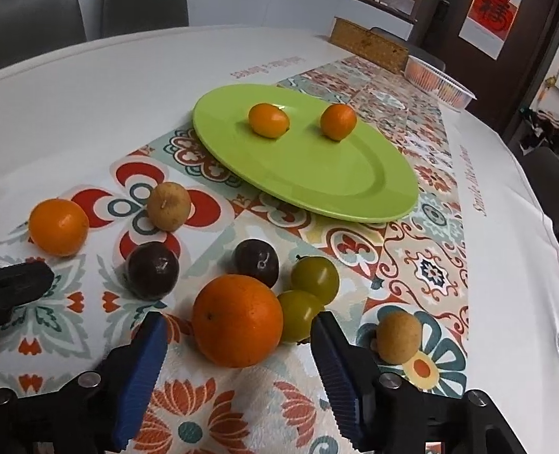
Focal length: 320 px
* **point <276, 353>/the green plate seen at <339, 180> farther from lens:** green plate seen at <339, 180>
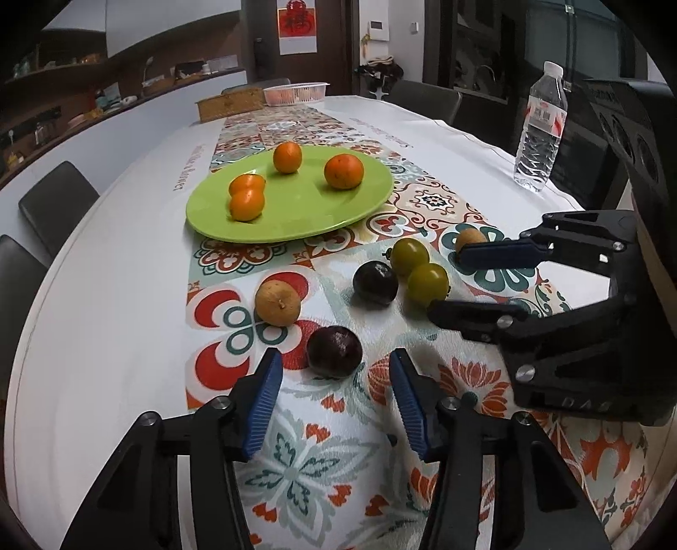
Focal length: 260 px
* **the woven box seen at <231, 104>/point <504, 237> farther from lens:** woven box seen at <231, 104>
